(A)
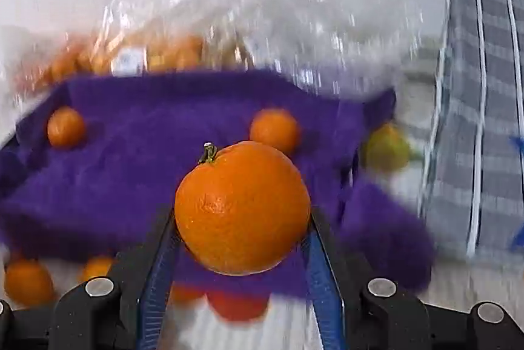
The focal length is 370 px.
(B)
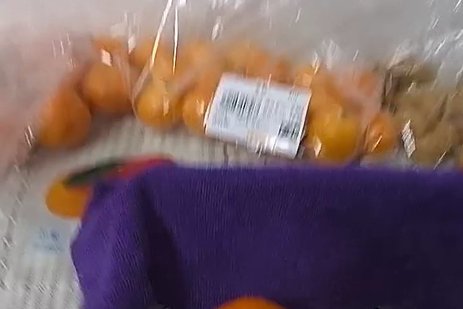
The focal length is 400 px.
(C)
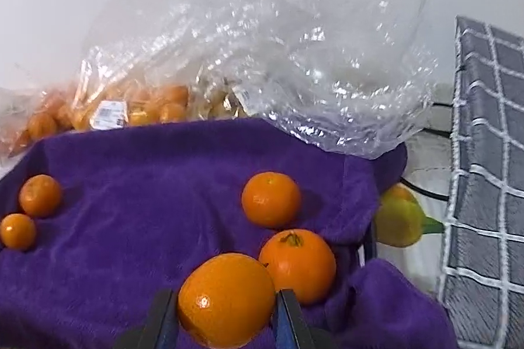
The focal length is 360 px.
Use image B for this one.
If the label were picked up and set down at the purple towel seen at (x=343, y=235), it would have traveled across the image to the right.
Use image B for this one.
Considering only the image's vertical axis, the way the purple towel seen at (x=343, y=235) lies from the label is down.
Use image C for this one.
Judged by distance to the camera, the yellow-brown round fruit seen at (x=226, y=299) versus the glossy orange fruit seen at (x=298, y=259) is closer.
